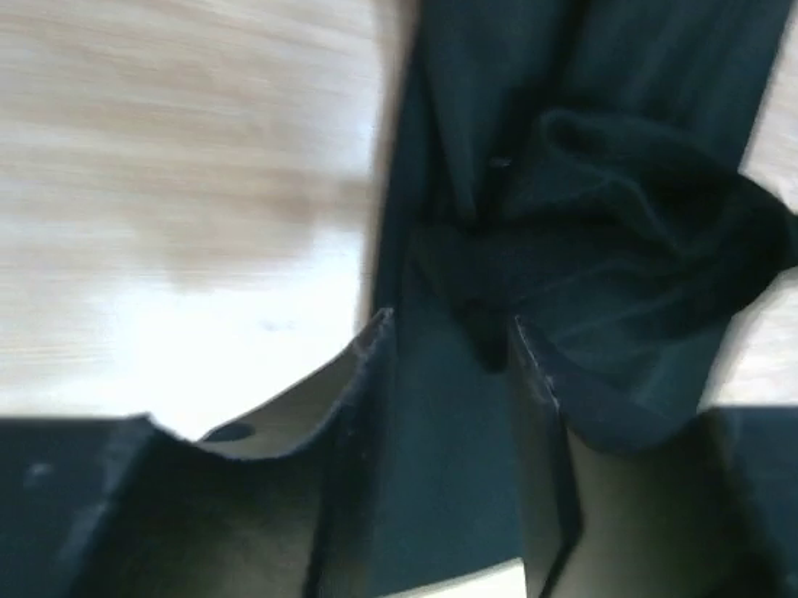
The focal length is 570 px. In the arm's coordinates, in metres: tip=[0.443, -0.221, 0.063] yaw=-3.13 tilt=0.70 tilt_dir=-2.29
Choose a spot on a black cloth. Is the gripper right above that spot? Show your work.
Black cloth: pixel (598, 38)
Where the gripper would land: (389, 267)
Gap right in the picture ≈ 0.074 m
Gap up in the picture ≈ 0.069 m
Picture right, in the arm's axes = (cos(yaw), sin(yaw)) = (cos(-3.13), sin(-3.13)) = (-1.000, -0.012)
Picture up, in the arm's axes = (-sin(yaw), cos(yaw)) = (0.012, -1.000)
Move = gap right * picture right + gap up * picture up = 0.074 * (-1.000, -0.012) + 0.069 * (0.012, -1.000) = (-0.073, -0.070) m
New position = tip + move = (0.443, -0.221) + (-0.073, -0.070) = (0.370, -0.291) m
Length of the move = sqrt((-0.073)^2 + (-0.070)^2) = 0.101 m
Lined up (within 0.02 m)? 0.101 >= 0.02, so no
